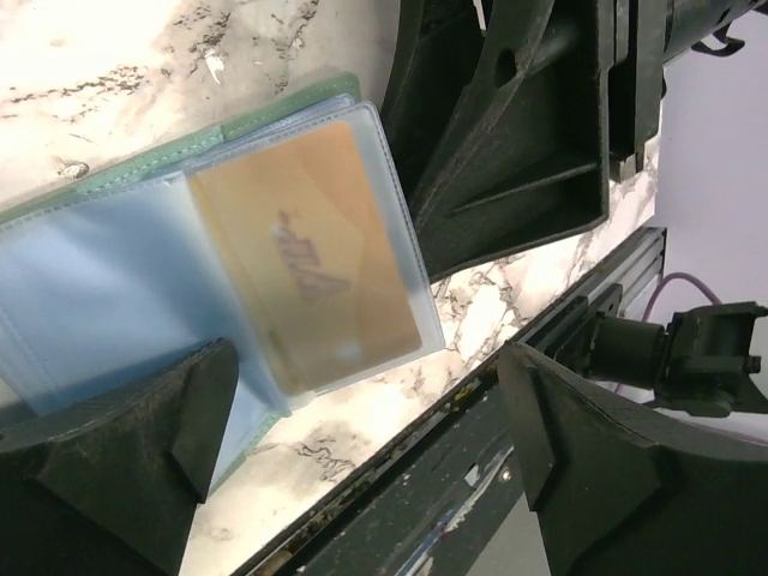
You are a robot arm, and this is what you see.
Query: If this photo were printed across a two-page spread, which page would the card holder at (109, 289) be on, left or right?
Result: Left.
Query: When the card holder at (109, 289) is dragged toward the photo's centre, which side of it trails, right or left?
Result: Left.
